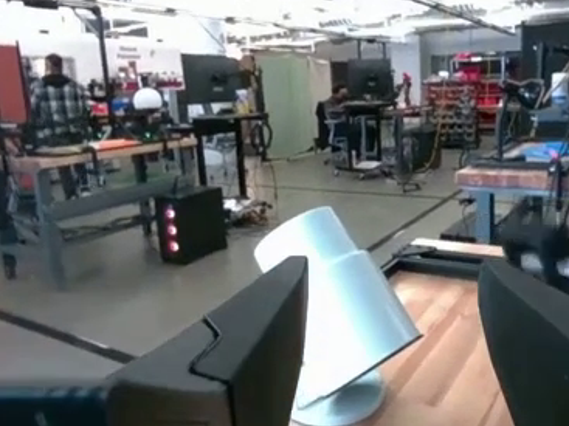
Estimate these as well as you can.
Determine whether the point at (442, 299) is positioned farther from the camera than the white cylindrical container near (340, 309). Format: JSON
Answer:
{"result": true}
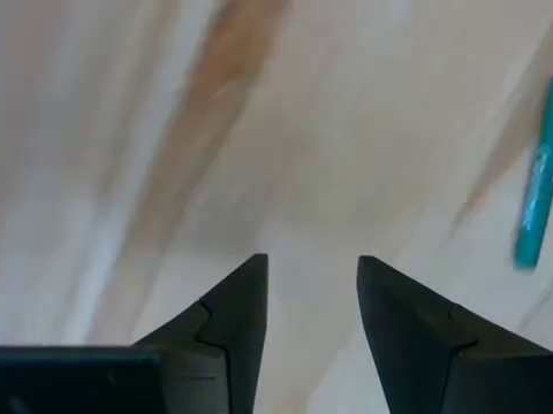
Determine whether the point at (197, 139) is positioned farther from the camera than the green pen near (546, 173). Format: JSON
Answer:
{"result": false}
